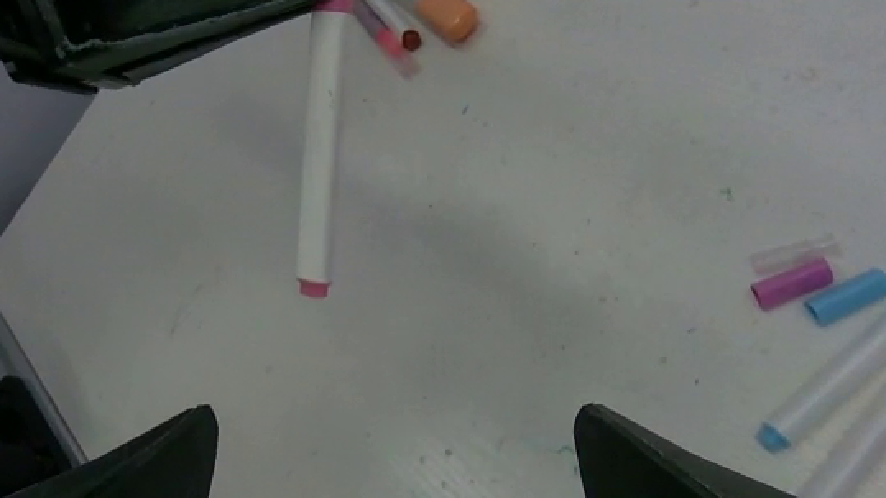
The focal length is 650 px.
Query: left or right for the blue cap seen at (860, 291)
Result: right
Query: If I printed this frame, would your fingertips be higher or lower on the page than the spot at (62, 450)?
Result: higher
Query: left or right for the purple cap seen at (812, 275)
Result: right
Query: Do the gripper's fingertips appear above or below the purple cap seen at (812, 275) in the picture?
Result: below
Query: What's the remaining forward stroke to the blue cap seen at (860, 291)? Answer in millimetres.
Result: ~95 millimetres
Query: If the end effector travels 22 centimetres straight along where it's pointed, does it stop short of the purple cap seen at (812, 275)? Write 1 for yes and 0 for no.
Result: 0
